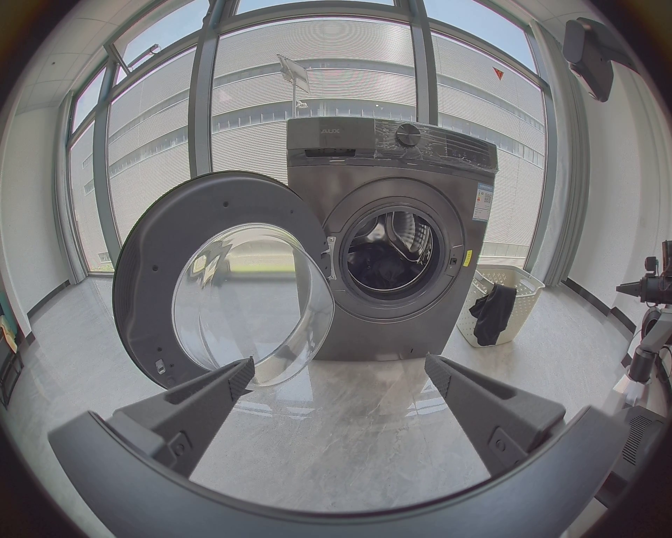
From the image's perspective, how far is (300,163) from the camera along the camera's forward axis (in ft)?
1.32

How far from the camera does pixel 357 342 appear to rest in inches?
25.78

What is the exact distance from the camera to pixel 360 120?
0.35 m

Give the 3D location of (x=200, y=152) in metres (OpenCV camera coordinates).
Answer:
(-0.867, -0.740, 0.867)

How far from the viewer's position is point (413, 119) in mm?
898

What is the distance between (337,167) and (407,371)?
2.536 ft

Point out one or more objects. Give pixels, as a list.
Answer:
- drum (388, 252)

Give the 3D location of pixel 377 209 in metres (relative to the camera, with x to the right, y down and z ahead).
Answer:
(0.106, -0.152, 0.447)

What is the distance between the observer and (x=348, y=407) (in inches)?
21.03

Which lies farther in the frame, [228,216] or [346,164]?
[346,164]

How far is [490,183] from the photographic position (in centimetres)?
39.3

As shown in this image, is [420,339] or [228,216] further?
[420,339]

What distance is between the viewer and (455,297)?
55.8 centimetres

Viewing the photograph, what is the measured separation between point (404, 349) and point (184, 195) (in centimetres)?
80.2

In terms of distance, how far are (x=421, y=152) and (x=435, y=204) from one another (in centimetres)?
14.2

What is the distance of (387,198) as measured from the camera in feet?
1.45

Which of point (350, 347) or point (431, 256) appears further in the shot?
point (350, 347)

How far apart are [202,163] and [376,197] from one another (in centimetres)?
117.9
